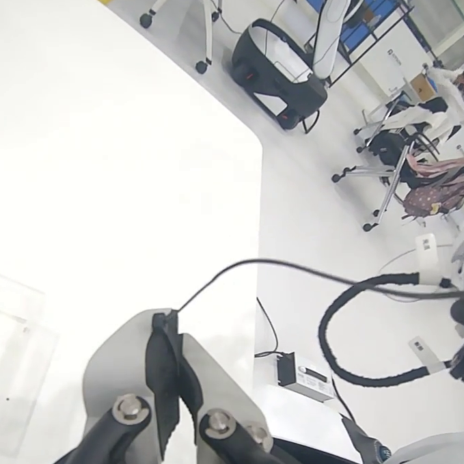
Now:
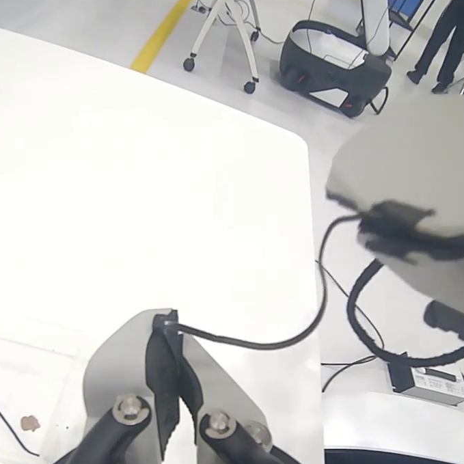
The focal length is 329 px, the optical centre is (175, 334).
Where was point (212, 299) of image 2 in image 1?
[166, 281]
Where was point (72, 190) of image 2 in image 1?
[30, 124]
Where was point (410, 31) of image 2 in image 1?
[348, 64]
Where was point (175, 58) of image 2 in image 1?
[135, 8]
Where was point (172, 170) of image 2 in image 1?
[139, 135]
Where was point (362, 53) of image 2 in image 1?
[307, 71]
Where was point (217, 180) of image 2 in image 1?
[181, 159]
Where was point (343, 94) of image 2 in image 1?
[282, 105]
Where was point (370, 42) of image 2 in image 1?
[316, 63]
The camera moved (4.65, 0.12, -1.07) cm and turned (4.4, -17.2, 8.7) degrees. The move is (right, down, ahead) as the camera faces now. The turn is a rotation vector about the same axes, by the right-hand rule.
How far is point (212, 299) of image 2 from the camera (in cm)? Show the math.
Same point in image 1: (166, 281)
Lens distortion: small
Without the rotation = (166, 281) rotated by (-4.4, 17.2, -8.7) degrees = (260, 300)
Disparity in x = 260 − 212 = 48 px
Pixels from centre = 260 − 175 = 85 px
Depth = (focal length × move right − pixels from centre × move ahead) ÷ disparity = (329 × 4.65 − 85 × (-1.07)) ÷ 48 = (1529.85 − (-90.95)) ÷ 48 = 1620.8 ÷ 48 = 33.8 cm
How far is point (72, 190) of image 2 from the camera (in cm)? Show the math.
Same point in image 1: (30, 124)
Lens distortion: too large to triangulate
Estimated depth ≈ 35.9 cm
